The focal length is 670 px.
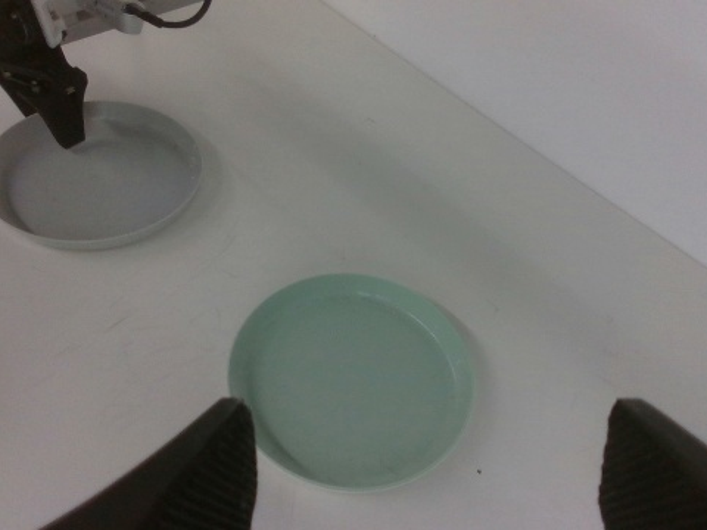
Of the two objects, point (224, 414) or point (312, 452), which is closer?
point (224, 414)

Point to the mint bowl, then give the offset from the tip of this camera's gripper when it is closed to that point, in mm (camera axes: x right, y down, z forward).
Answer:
(352, 379), offset (-15, 58, 407)

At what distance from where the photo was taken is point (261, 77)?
73.9 centimetres

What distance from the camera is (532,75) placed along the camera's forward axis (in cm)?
68.3

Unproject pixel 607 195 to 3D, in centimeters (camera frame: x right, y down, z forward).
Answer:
(26.8, -7.4, 68.8)

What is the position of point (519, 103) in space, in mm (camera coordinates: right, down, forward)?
(179, -174, 710)

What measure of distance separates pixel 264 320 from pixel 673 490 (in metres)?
0.466

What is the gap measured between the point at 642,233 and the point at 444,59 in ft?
0.962

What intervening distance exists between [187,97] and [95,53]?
0.126m

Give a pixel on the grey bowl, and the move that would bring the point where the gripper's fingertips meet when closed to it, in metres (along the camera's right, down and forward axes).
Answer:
(90, 175), offset (-0.258, -0.114, 0.523)

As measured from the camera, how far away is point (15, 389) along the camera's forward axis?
50.7 cm

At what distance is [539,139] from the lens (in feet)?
2.342

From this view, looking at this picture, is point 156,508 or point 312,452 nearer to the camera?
point 156,508

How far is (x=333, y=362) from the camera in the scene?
1.744ft

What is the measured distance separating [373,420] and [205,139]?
0.337 meters

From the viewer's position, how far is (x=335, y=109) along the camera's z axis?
71.6cm

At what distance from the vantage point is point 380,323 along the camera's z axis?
0.557 metres

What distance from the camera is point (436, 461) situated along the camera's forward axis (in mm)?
474

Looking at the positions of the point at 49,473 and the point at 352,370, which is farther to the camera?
the point at 352,370
